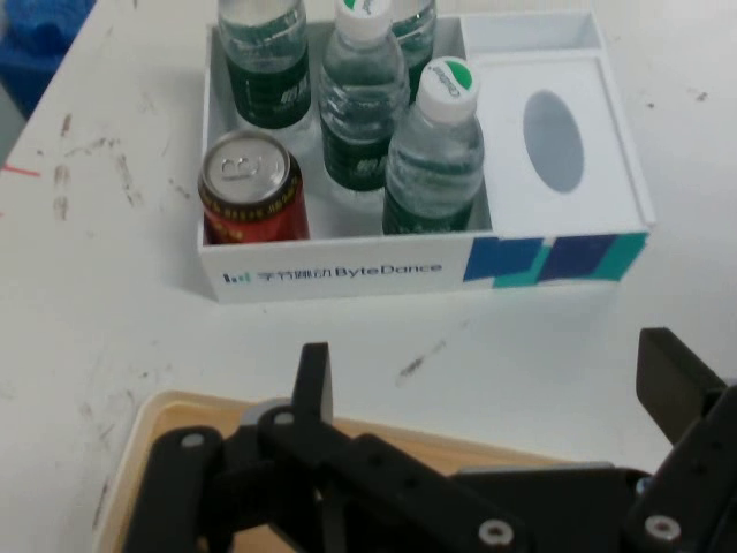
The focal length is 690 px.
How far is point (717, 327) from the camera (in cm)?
50.7
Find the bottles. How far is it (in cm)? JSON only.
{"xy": [432, 149], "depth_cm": 39.0}
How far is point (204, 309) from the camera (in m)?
0.51
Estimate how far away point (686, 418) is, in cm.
15.5
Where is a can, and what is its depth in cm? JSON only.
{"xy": [248, 196], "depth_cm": 41.4}
